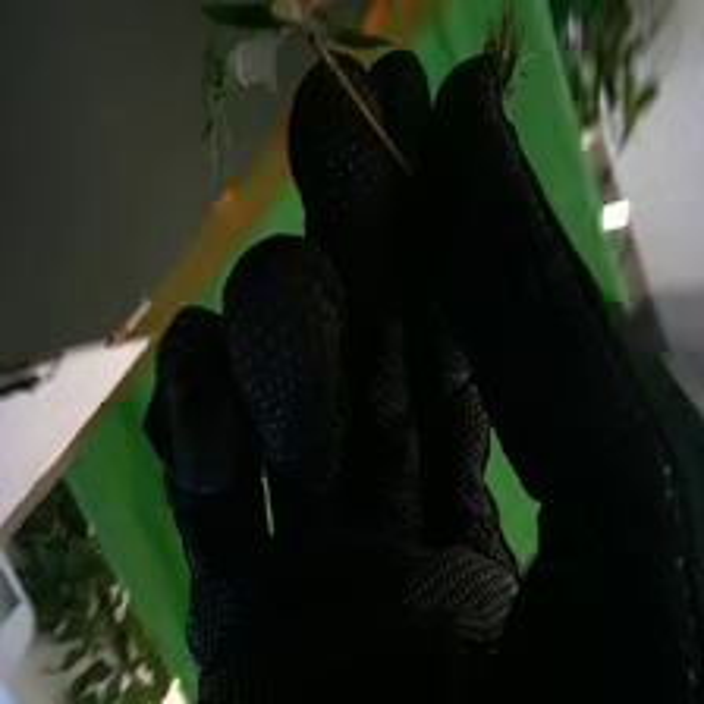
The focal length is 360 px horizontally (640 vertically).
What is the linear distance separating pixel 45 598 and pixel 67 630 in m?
0.187

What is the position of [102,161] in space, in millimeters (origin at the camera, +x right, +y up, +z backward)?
(-125, 52, -174)

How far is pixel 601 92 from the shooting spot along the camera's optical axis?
2653 millimetres

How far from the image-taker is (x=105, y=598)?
252.2cm

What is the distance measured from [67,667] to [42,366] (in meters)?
3.084

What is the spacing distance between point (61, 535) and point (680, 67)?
458.8 cm

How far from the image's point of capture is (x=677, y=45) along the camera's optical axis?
7.601 feet

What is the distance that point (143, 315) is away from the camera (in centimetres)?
32.5

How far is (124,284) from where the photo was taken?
0.860 feet

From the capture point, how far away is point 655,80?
2.442m

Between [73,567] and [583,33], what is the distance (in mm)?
4243

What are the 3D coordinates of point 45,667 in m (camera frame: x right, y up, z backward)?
(-2.106, -1.220, -2.400)

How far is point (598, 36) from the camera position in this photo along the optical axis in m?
2.529

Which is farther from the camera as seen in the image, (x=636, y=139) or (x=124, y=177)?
(x=636, y=139)

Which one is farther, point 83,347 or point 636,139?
point 636,139

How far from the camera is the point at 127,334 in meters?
0.323

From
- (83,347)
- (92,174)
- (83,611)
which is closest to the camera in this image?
(92,174)
